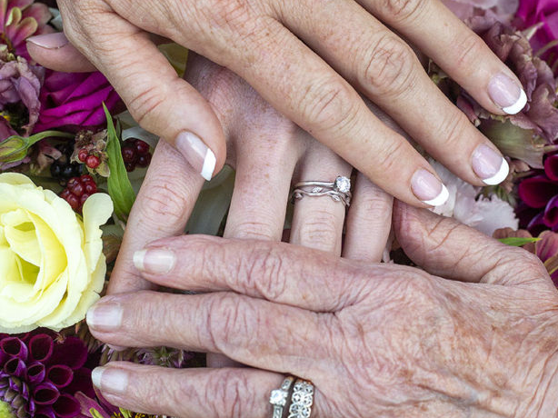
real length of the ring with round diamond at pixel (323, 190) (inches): 0.9
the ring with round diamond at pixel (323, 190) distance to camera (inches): 16.0
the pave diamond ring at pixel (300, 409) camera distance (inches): 14.3
